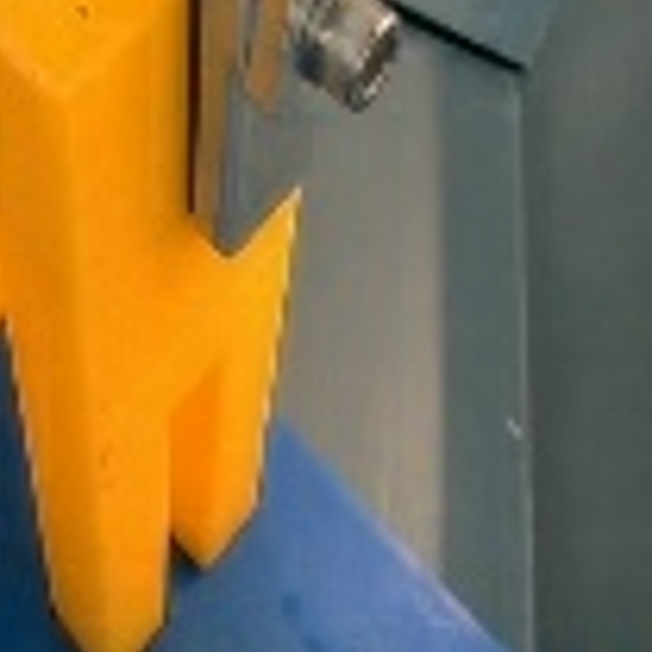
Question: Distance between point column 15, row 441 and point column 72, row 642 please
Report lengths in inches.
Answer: ~1.6 in

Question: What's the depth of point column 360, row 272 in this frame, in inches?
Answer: ~15.2 in

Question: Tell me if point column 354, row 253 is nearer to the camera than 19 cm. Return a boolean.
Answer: false

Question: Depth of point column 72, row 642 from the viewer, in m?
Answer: ~0.219 m

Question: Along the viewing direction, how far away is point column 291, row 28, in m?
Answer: ~0.118 m

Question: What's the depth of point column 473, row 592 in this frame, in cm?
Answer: ~33.9 cm

